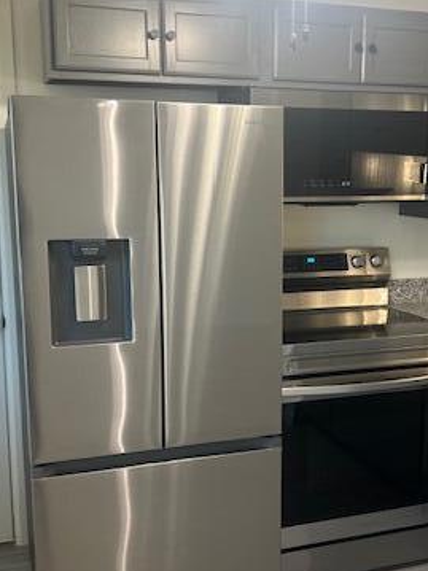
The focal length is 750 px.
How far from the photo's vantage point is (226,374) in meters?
2.37

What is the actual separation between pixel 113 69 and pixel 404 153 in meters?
1.15

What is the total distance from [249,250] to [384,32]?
3.87 feet

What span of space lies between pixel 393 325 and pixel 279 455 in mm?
766

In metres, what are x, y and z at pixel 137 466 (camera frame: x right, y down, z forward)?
(-0.23, 0.56, 2.32)

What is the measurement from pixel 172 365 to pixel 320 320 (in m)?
0.89

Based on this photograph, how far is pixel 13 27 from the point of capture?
2883 mm

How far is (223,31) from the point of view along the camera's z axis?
2.75 metres

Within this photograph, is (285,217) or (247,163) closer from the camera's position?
(247,163)

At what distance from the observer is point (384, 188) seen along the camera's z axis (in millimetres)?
2886

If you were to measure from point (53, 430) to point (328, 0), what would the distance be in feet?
6.83

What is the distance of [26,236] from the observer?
215 centimetres

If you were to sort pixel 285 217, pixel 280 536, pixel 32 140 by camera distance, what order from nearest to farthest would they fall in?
pixel 32 140, pixel 280 536, pixel 285 217

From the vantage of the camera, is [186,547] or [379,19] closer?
[186,547]

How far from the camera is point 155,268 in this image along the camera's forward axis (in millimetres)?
2258

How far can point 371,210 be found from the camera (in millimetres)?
3298

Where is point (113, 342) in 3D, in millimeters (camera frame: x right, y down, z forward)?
(-295, 171, 2250)

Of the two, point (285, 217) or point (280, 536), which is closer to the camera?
point (280, 536)

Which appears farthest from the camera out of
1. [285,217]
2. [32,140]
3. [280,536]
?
[285,217]

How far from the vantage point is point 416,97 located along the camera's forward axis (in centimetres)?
288

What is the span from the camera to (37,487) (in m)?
2.25

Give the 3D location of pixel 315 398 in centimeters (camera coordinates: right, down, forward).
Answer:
(36, 40, 260)

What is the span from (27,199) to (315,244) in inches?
56.8
